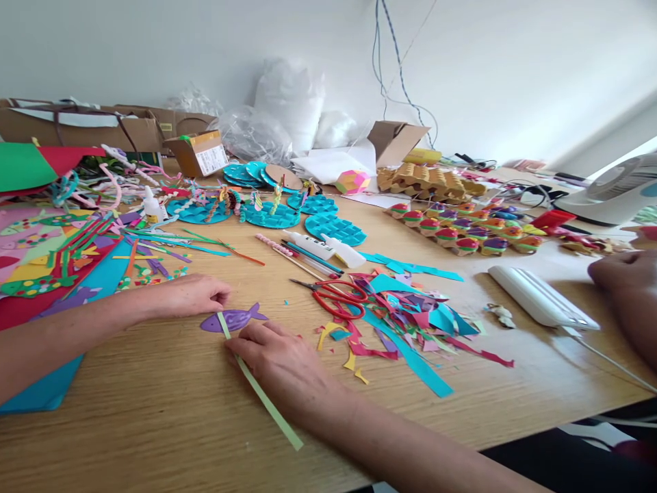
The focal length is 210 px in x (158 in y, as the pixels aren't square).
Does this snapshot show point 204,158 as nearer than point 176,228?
No

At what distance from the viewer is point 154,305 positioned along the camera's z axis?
0.502 ft

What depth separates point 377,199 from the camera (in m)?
0.770

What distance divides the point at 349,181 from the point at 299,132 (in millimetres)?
383

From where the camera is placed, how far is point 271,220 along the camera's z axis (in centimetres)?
46.3

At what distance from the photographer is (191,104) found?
630mm

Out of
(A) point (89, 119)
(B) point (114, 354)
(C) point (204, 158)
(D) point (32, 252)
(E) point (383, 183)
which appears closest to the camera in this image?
(B) point (114, 354)

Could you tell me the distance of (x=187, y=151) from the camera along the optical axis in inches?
18.79

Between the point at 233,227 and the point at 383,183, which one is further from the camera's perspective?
the point at 383,183

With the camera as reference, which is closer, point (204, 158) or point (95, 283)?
point (95, 283)

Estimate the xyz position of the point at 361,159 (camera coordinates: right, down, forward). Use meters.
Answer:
(0.111, -0.433, 0.895)

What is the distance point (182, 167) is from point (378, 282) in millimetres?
622

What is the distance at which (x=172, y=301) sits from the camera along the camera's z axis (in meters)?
0.167

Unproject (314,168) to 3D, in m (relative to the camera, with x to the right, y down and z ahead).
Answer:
(-0.050, -0.349, 0.749)

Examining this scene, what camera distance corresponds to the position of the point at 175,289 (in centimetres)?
17.7

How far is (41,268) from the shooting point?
18.5cm

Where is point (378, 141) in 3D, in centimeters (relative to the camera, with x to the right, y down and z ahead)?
(18.7, -57.5, 101.1)

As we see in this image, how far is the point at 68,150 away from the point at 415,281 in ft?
2.531

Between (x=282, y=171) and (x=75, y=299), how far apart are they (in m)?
0.669

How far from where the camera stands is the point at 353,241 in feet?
1.650

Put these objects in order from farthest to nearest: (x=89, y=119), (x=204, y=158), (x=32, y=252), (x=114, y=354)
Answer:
(x=204, y=158), (x=89, y=119), (x=32, y=252), (x=114, y=354)

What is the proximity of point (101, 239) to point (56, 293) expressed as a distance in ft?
0.429

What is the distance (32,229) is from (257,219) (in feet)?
1.330
